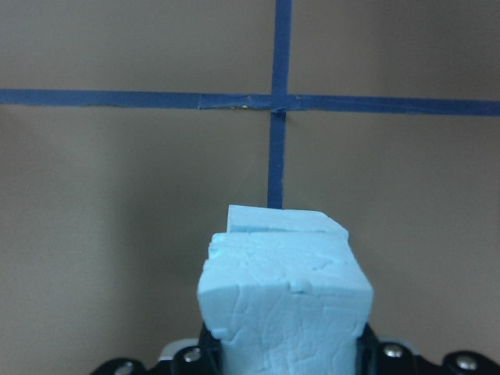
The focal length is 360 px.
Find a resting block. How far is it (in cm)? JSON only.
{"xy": [285, 297], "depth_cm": 13.0}
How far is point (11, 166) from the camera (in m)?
0.225
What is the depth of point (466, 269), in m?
0.246
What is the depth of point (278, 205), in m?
0.236
